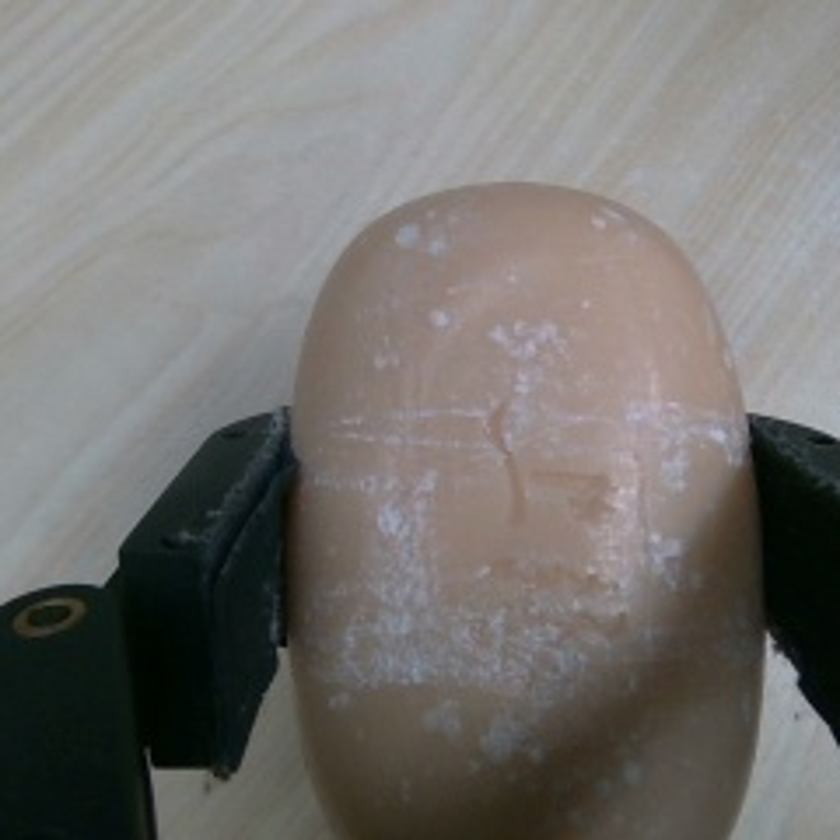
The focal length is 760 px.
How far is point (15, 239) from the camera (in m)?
0.163
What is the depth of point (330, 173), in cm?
17.4
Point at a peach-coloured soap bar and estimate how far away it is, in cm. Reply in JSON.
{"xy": [526, 544], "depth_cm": 7.2}
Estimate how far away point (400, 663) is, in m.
0.072
